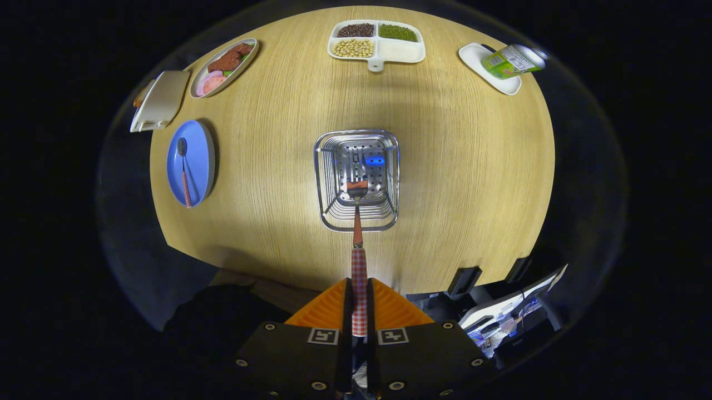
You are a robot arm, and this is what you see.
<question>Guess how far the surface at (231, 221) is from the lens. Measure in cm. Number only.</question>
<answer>29.8</answer>
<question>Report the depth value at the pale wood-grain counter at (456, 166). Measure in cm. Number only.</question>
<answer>23.7</answer>
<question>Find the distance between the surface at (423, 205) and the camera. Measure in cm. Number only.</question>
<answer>26.1</answer>
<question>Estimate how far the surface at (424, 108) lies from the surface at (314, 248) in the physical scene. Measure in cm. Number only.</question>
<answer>31.0</answer>
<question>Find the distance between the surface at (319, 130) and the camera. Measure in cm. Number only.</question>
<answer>23.3</answer>
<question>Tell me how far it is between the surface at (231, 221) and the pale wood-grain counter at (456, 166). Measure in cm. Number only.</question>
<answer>41.7</answer>
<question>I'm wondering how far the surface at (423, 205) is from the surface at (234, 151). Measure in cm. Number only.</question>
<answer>33.1</answer>
